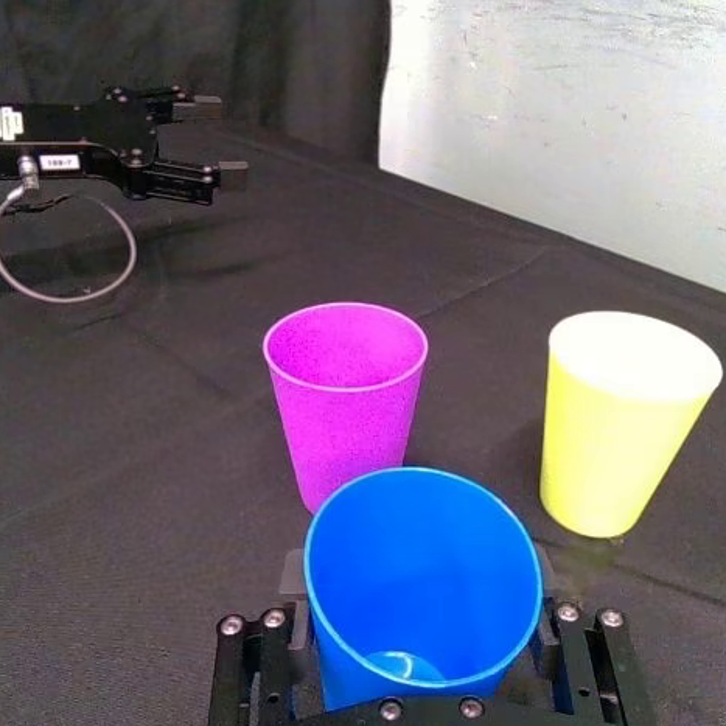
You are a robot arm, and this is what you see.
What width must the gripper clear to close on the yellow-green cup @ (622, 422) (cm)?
5.6 centimetres.
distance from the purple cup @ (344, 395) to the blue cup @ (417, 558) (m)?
0.061 metres.
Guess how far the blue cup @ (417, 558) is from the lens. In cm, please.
18.2 centimetres.
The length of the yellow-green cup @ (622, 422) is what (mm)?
94 millimetres.
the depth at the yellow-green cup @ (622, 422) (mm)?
218 millimetres.
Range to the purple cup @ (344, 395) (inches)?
8.4 inches.
